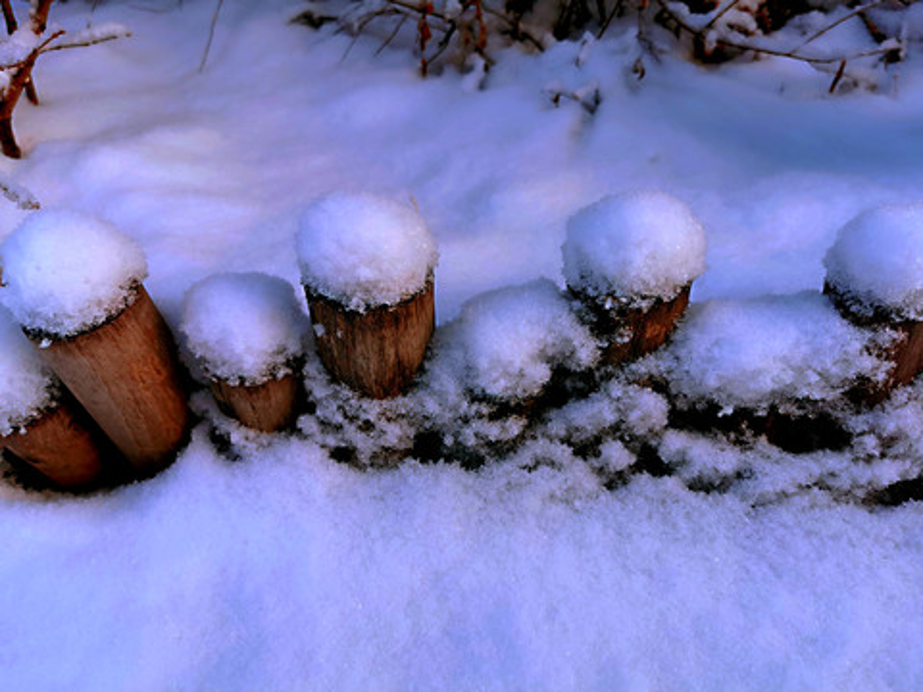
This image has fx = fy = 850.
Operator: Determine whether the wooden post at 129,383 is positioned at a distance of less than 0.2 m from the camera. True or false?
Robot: False
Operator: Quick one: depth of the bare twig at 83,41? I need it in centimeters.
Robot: Roughly 80.3 cm.
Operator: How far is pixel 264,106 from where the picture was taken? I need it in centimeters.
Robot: Somewhere near 98.6 cm.
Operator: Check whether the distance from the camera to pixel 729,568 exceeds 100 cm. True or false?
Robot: False
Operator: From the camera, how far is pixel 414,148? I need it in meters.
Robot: Around 0.907 m.
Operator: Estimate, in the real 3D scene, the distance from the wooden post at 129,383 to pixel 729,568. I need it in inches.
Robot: roughly 17.1 in
